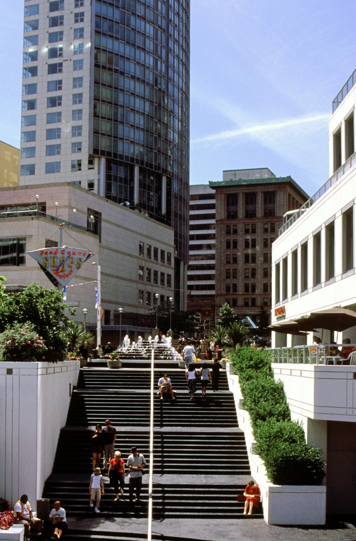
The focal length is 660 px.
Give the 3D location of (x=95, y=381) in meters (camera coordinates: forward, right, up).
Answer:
(31.70, -4.05, -5.48)

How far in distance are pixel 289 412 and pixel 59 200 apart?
51.8 meters

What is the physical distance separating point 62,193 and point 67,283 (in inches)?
1605

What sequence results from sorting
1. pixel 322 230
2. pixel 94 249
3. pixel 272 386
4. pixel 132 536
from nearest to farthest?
pixel 132 536
pixel 272 386
pixel 322 230
pixel 94 249

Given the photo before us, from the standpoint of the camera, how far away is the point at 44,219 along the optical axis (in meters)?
62.9

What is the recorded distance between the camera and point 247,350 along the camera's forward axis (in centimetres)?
3164

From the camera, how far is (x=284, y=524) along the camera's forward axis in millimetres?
18873

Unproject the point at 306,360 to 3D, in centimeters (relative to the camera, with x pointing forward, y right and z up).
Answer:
(2200, 430, -307)

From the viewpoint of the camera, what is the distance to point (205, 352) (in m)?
39.8

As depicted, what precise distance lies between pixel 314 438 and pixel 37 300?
1113 cm

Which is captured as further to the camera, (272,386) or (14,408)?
(272,386)

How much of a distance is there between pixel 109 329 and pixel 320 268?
4948 centimetres

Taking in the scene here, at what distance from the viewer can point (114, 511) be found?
19738 mm

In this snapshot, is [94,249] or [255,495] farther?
[94,249]

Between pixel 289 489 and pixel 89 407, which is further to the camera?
pixel 89 407

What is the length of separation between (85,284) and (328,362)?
53.6 meters

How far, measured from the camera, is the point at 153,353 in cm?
3091

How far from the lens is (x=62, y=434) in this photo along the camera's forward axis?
25.1 m

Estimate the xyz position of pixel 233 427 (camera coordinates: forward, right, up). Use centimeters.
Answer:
(2675, 230, -656)

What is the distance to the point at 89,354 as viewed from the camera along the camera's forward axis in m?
38.5

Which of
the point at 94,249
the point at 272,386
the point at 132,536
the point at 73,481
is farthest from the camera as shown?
the point at 94,249

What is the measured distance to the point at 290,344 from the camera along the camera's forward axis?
44.3m

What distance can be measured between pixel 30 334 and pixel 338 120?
79.6 feet
